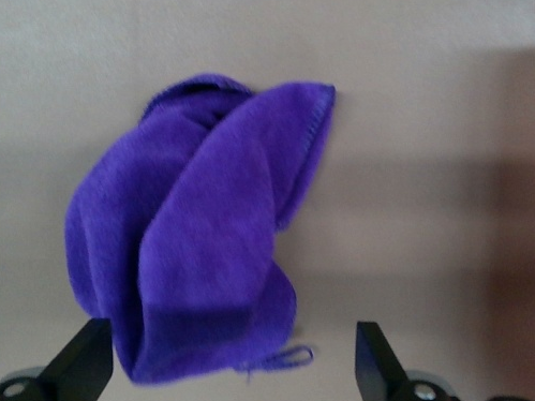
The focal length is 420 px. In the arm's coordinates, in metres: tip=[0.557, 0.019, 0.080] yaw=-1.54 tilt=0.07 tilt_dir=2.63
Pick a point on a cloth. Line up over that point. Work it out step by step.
Cloth: pixel (198, 253)
Where the gripper would land: (241, 310)
Offset right in the picture ≈ -0.016 m
Offset up in the picture ≈ 0.028 m
Picture right, in the arm's axes = (cos(yaw), sin(yaw)) = (cos(-1.54), sin(-1.54)) = (0.031, -1.000)
Picture up, in the arm's axes = (-sin(yaw), cos(yaw)) = (1.000, 0.031)
Move = offset right × picture right + offset up × picture up = -0.016 × (0.031, -1.000) + 0.028 × (1.000, 0.031) = (0.028, 0.017) m
Goal = tip + move = (0.557, 0.019) + (0.028, 0.017) = (0.585, 0.036) m
Length of the move = √(0.028² + 0.017²) = 0.033 m
Lined up before moving (within 0.02 m)? 0.033 ≥ 0.02, so no
